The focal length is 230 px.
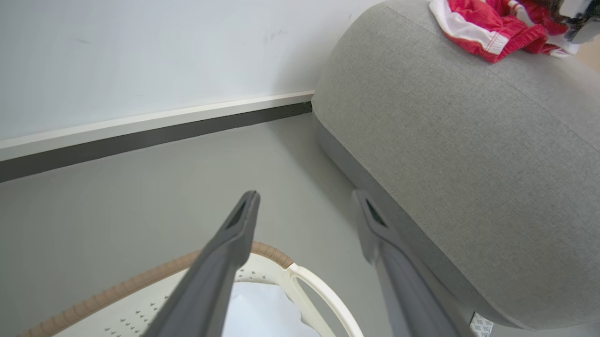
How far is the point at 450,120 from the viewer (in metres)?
0.296

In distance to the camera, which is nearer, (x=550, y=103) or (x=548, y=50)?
(x=550, y=103)

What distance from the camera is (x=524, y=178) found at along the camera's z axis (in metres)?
0.256

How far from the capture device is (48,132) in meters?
0.309

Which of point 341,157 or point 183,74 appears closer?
point 183,74

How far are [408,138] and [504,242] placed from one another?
0.185 metres

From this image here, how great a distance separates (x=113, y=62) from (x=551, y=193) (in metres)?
0.572

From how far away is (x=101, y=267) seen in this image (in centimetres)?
28.7

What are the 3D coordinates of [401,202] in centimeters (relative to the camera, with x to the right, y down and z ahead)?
(17.1, 3.9, 38.5)

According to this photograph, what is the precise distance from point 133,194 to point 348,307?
1.276 ft

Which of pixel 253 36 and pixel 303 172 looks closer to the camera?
pixel 253 36

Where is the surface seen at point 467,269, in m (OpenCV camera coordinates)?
(0.252, 0.137, 0.338)

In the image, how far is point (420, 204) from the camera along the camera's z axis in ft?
1.185

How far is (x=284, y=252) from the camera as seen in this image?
385 millimetres

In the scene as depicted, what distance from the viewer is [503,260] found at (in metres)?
0.295

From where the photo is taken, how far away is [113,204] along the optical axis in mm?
341

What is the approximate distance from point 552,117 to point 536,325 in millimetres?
285

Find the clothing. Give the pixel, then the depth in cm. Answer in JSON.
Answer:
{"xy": [478, 28], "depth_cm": 26.8}
